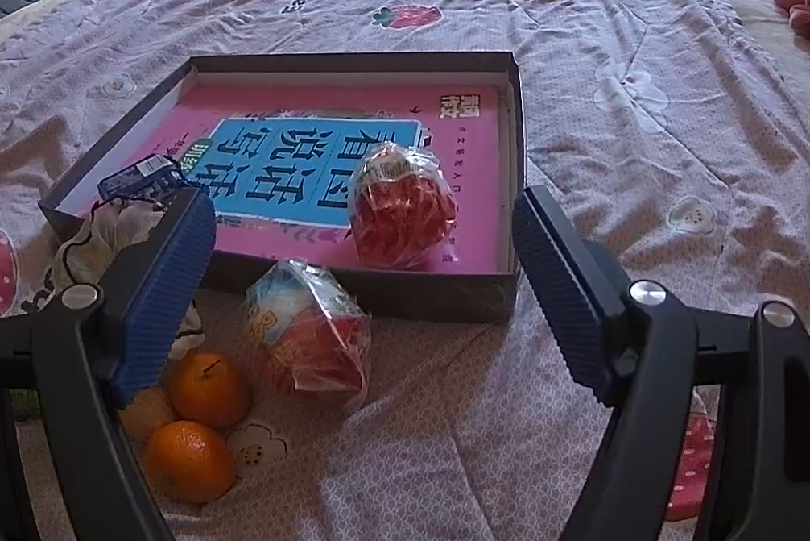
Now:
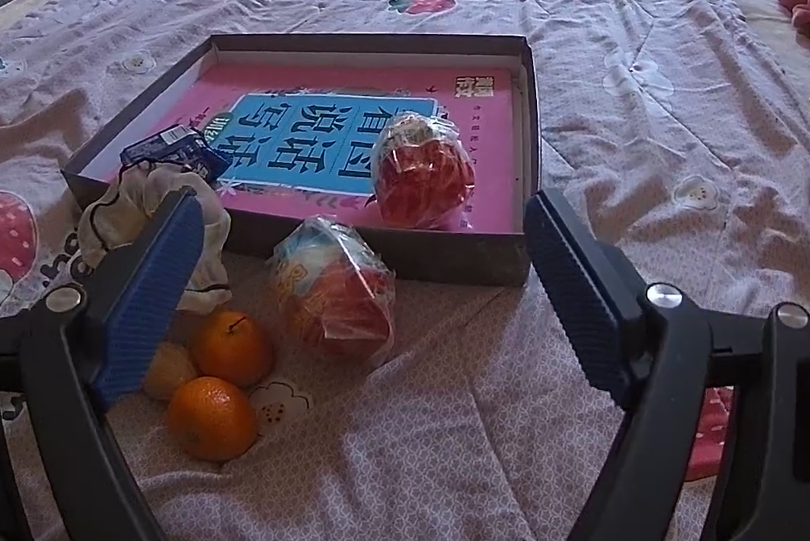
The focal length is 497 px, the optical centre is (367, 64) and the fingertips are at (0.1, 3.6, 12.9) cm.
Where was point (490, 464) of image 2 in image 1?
[471, 510]
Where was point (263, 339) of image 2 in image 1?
[239, 382]
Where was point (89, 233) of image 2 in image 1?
[62, 273]
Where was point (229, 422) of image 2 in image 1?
[205, 467]
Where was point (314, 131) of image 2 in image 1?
[293, 158]
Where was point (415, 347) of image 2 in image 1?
[393, 390]
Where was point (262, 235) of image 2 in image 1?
[239, 272]
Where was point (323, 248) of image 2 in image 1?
[293, 295]
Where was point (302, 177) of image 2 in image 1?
[280, 209]
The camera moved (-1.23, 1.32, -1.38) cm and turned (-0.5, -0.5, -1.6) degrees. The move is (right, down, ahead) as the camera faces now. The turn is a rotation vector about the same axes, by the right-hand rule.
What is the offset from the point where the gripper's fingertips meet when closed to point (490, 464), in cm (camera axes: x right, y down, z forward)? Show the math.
Match in image 1: (471, 510)
Lens distortion: too large to triangulate
Depth ≈ 14.4 cm
Right of the camera ≈ 4.9 cm
Down from the camera ≈ 15.8 cm
From the fingertips = (right, down, depth) - fingertips = (4.9, 15.8, 14.4) - (0.1, 3.6, 12.9) = (4.8, 12.2, 1.5) cm
Between the fingers? no
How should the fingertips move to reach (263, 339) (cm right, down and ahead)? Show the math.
Match in image 1: (239, 382)
Lens distortion: too large to triangulate
Depth ≈ 20.0 cm
Right of the camera ≈ -4.8 cm
Down from the camera ≈ 12.7 cm
From the fingertips = (right, down, depth) - fingertips = (-4.8, 12.7, 20.0) - (0.1, 3.6, 12.9) = (-4.9, 9.1, 7.1) cm
Between the fingers? no
